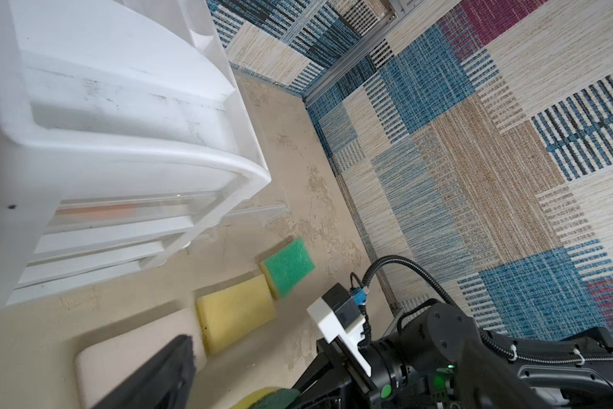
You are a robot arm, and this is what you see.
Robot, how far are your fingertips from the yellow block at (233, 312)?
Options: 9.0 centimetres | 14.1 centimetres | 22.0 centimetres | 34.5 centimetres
34.5 centimetres
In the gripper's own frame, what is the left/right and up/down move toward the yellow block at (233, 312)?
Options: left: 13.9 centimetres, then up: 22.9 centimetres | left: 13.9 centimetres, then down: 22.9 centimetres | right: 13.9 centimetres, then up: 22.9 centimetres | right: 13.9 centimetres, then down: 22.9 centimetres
left: 13.9 centimetres, then down: 22.9 centimetres
